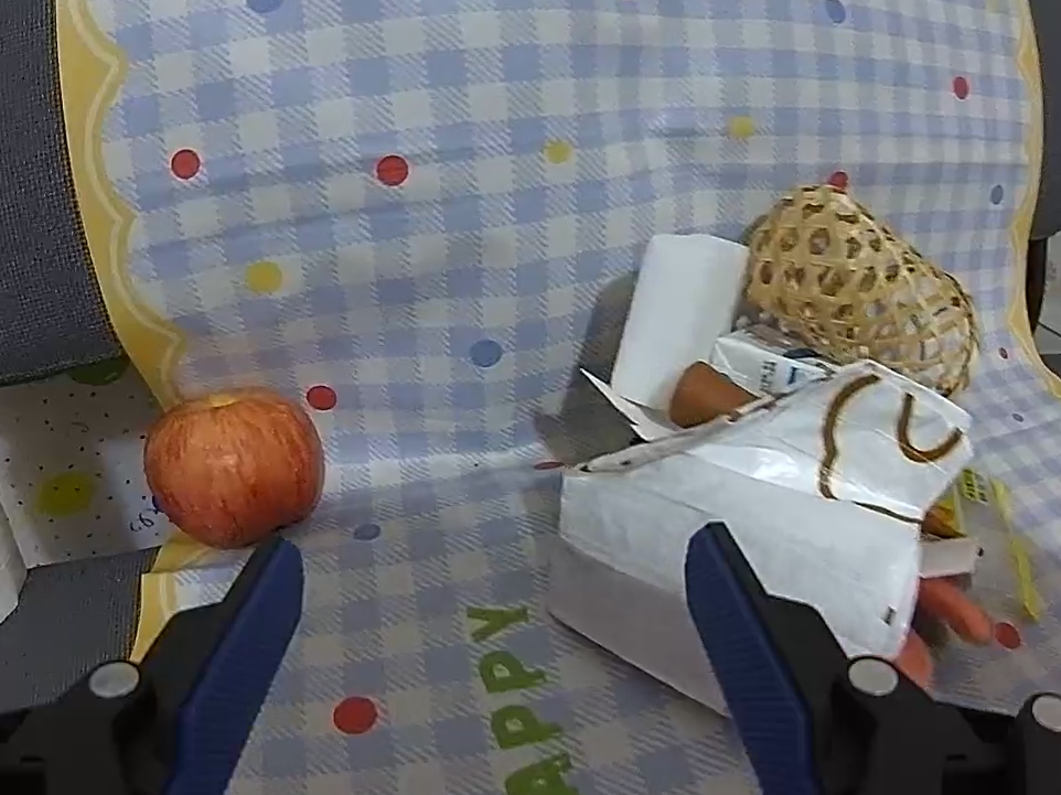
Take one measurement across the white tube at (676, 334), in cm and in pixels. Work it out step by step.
Real span ≈ 7.2 cm
Edge pixels: (657, 408), (702, 235)
Span in the image = √((702 − 657)² + (408 − 235)²) = 179 px
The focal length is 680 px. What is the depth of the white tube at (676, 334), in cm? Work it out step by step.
Distance = focal length × real span / span in the image = 680 × 7.2 / 179 = 27.4 cm
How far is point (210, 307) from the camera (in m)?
0.273
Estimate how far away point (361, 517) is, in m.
0.302
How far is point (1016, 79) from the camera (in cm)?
32.9
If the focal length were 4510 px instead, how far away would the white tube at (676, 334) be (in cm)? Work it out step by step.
Distance = focal length × real span / span in the image = 4510 × 7.2 / 179 = 181.4 cm
